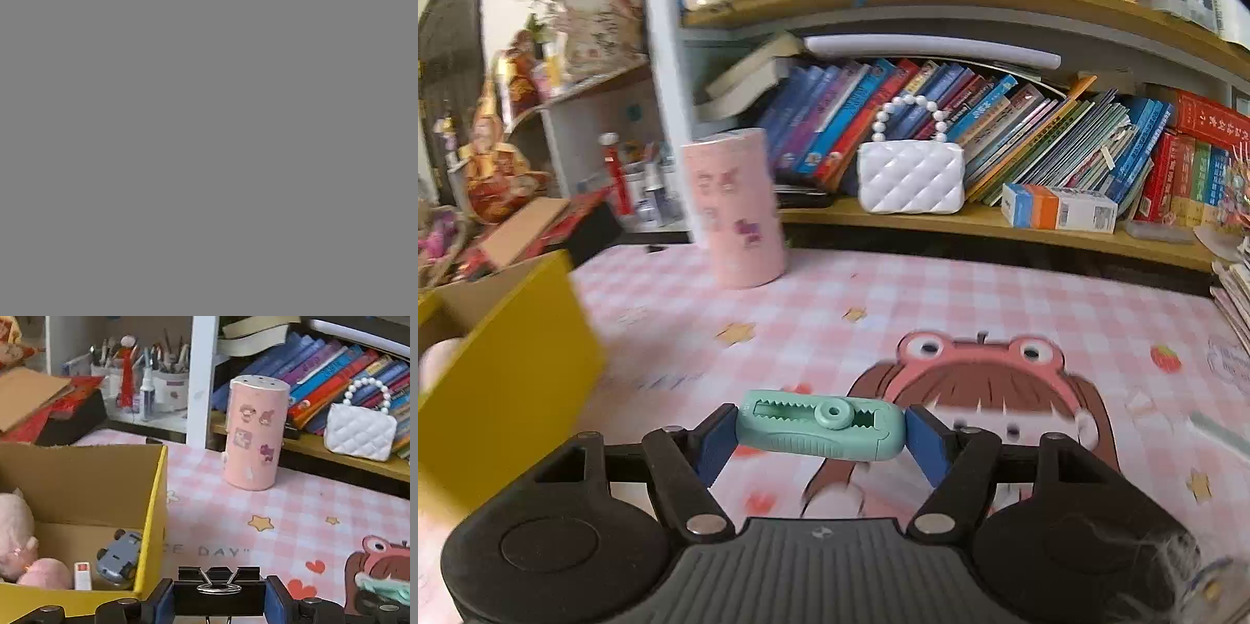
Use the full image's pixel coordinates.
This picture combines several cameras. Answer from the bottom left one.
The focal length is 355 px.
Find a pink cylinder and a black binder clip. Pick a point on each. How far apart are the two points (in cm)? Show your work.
Pink cylinder: at (256, 434), depth ≈ 51.0 cm
Black binder clip: at (219, 593), depth ≈ 12.8 cm
Difference in the image plane ≈ 14.0 cm
Depth difference = 51.0 - 12.8 = 38.2 cm
Distance = sqrt(difference in the image plane^2 + depth difference^2) = sqrt(14.0^2 + 38.2^2) = 40.7 cm
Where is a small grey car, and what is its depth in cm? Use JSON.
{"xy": [120, 559], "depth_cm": 33.8}
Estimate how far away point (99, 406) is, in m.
0.73
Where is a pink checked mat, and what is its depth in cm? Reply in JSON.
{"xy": [316, 514], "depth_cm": 52.4}
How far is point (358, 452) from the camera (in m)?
0.61
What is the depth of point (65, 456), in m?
0.39
